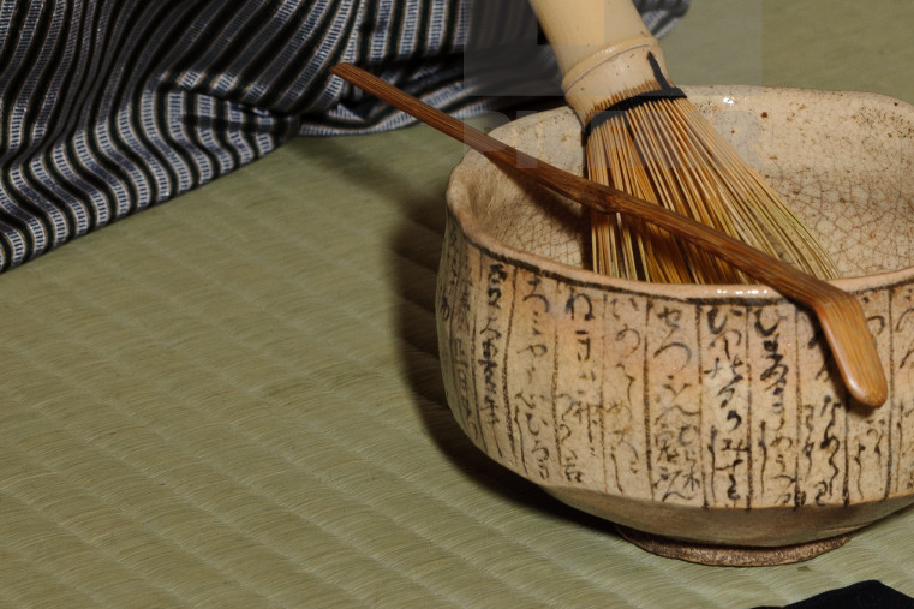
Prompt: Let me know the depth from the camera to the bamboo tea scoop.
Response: Approx. 30.0 in

